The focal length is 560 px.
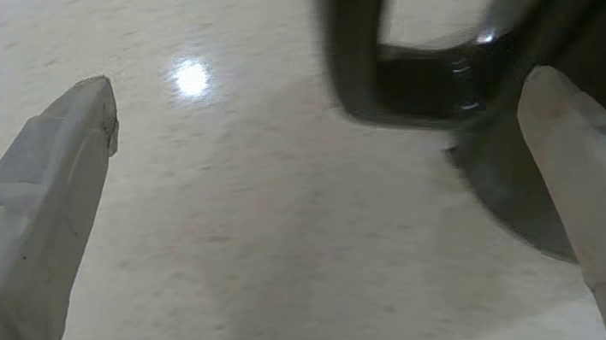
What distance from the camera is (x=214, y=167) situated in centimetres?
29.6

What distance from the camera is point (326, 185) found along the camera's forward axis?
0.942ft

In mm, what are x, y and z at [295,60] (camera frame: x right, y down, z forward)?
(-4, -61, 306)

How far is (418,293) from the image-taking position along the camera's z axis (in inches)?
10.60

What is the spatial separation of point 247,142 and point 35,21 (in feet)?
0.546

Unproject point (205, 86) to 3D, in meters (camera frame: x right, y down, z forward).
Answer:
(-0.055, -0.047, 0.310)

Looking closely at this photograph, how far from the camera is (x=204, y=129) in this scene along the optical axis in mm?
302

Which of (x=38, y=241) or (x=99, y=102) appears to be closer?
(x=38, y=241)

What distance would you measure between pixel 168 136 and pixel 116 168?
0.033m

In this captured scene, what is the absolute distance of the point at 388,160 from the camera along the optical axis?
287 mm

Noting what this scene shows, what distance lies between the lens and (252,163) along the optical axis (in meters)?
0.294

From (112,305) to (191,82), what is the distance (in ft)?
0.415

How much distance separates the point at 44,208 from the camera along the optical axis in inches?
3.69

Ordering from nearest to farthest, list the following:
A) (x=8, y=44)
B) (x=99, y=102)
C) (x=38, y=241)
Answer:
(x=38, y=241) < (x=99, y=102) < (x=8, y=44)

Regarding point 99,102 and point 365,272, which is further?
point 365,272

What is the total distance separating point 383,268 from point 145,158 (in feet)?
0.454

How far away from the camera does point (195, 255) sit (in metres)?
0.284
